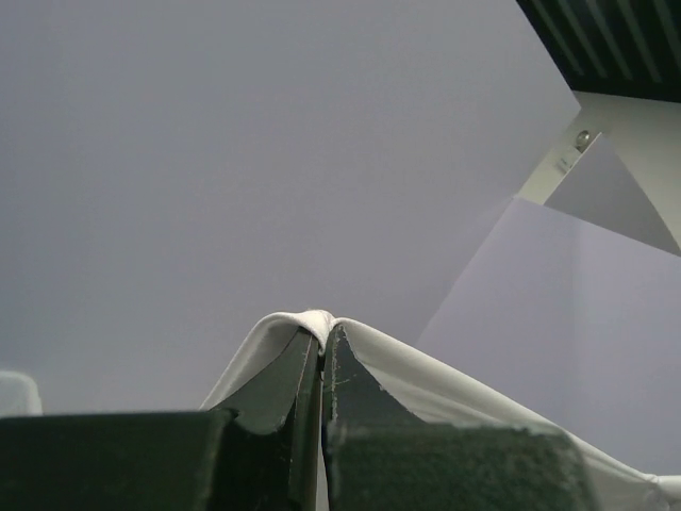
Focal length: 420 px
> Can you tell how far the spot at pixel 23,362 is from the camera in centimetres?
70.6
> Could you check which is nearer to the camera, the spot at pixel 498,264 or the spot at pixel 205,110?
spot at pixel 205,110
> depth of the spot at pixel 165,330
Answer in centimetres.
79.1
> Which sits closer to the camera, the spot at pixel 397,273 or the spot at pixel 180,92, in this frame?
spot at pixel 180,92
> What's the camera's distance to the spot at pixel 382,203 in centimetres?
85.9
